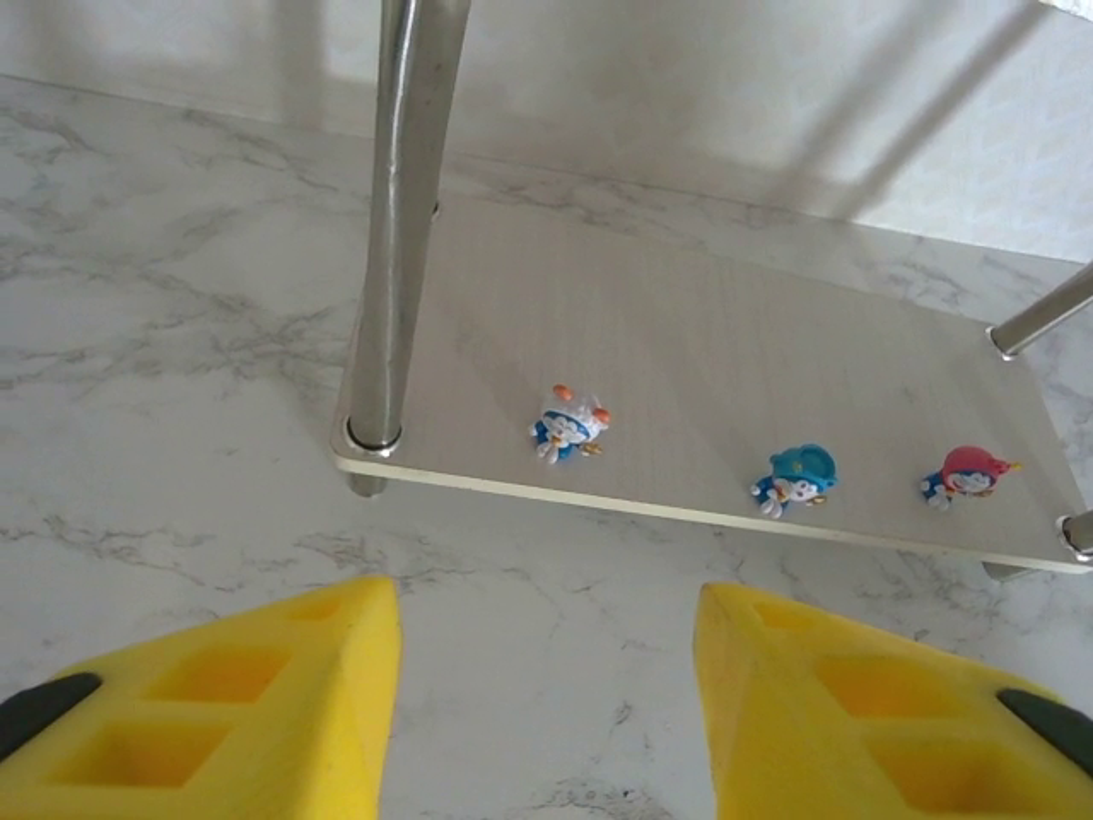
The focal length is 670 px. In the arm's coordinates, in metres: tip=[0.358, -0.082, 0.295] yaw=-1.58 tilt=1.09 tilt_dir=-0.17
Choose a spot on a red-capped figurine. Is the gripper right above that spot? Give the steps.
Red-capped figurine: at (972, 477)
Where the gripper would land: (384, 753)
Offset right in the image ≈ 0.314 m
Offset up in the image ≈ 0.147 m
Image right, in the arm's axes = (cos(yaw), sin(yaw)) = (cos(-1.58), sin(-1.58)) = (-0.009, -1.000)
Image up, in the arm's axes = (-sin(yaw), cos(yaw)) = (1.000, -0.009)
Move = offset right * image right + offset up * image up = 0.314 * (-0.009, -1.000) + 0.147 * (1.000, -0.009) = (0.144, -0.315) m
New position = tip + move = (0.358, -0.082) + (0.144, -0.315) = (0.502, -0.397) m
Length of the move = sqrt(0.144^2 + (-0.315)^2) = 0.346 m
Lined up (within 0.02 m)? 0.346 >= 0.02, so no
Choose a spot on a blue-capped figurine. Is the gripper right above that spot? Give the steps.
Blue-capped figurine: at (798, 480)
Where the gripper would land: (384, 753)
Offset right in the image ≈ 0.190 m
Offset up in the image ≈ 0.128 m
Image right, in the arm's axes = (cos(yaw), sin(yaw)) = (cos(-1.58), sin(-1.58)) = (-0.009, -1.000)
Image up, in the arm's axes = (-sin(yaw), cos(yaw)) = (1.000, -0.009)
Move = offset right * image right + offset up * image up = 0.190 * (-0.009, -1.000) + 0.128 * (1.000, -0.009) = (0.126, -0.191) m
New position = tip + move = (0.358, -0.082) + (0.126, -0.191) = (0.484, -0.273) m
Length of the move = sqrt(0.126^2 + (-0.191)^2) = 0.229 m
Lined up (within 0.02 m)? 0.229 >= 0.02, so no
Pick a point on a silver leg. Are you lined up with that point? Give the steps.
Silver leg: at (402, 224)
Where the gripper would land: (384, 753)
Offset right in the image ≈ -0.030 m (as if seen from straight overhead; perspective puts the point's pixel right of the landing spot)
Offset up in the image ≈ 0.130 m
Image right, in the arm's axes = (cos(yaw), sin(yaw)) = (cos(-1.58), sin(-1.58)) = (-0.009, -1.000)
Image up, in the arm's axes = (-sin(yaw), cos(yaw)) = (1.000, -0.009)
Move = offset right * image right + offset up * image up = -0.030 * (-0.009, -1.000) + 0.130 * (1.000, -0.009) = (0.130, 0.029) m
New position = tip + move = (0.358, -0.082) + (0.130, 0.029) = (0.488, -0.053) m
Length of the move = sqrt(0.130^2 + 0.029^2) = 0.133 m
Lined up (within 0.02 m)? 0.133 >= 0.02, so no
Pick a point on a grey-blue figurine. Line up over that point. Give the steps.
Grey-blue figurine: at (567, 426)
Where the gripper would land: (384, 753)
Offset right in the image ≈ 0.062 m
Offset up in the image ≈ 0.140 m
Image right, in the arm's axes = (cos(yaw), sin(yaw)) = (cos(-1.58), sin(-1.58)) = (-0.009, -1.000)
Image up, in the arm's axes = (-sin(yaw), cos(yaw)) = (1.000, -0.009)
Move = offset right * image right + offset up * image up = 0.062 * (-0.009, -1.000) + 0.140 * (1.000, -0.009) = (0.139, -0.063) m
New position = tip + move = (0.358, -0.082) + (0.139, -0.063) = (0.497, -0.145) m
Length of the move = sqrt(0.139^2 + (-0.063)^2) = 0.153 m
Already lined up (within 0.02 m)? 0.153 >= 0.02, so no
